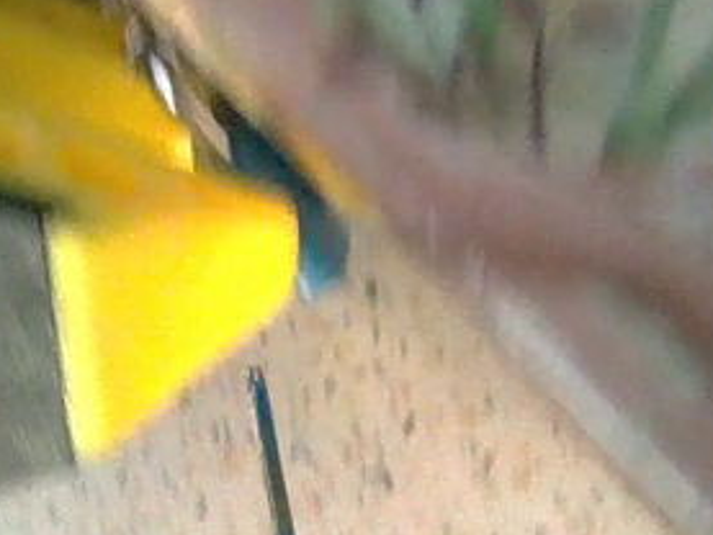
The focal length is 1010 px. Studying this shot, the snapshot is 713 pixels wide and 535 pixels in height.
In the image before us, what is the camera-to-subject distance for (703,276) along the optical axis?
0.075m

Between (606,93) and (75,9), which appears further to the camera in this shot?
(75,9)

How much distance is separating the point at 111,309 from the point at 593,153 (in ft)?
0.199

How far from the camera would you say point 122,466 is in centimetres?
23.2

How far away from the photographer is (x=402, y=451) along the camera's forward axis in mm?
198

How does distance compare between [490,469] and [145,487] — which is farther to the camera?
[145,487]

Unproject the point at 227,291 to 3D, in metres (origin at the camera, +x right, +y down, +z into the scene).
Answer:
(-0.017, 0.003, 0.130)

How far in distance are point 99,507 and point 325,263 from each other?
119mm

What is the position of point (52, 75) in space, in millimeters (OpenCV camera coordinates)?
(-45, -28, 146)

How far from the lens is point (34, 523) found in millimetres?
241

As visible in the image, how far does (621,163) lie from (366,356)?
13.1 centimetres

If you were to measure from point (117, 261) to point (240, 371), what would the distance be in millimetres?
110

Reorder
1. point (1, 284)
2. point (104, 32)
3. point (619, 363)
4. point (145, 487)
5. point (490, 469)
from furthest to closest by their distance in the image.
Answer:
1. point (145, 487)
2. point (490, 469)
3. point (104, 32)
4. point (1, 284)
5. point (619, 363)

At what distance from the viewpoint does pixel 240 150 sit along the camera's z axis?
5.28 inches

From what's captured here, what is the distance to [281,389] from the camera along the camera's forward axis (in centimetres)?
21.5

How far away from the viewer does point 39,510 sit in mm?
242

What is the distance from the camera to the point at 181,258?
0.396 ft
